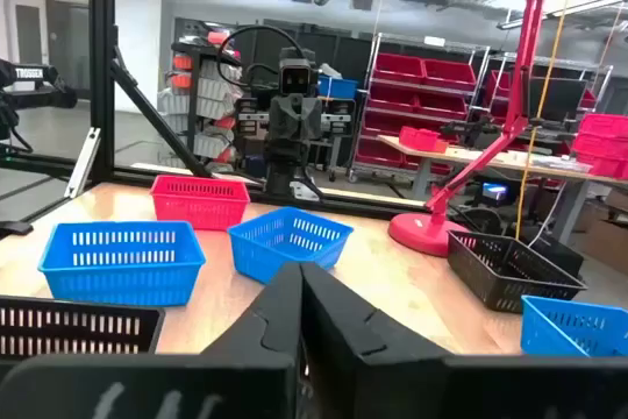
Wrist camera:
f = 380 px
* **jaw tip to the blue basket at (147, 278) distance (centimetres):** 28
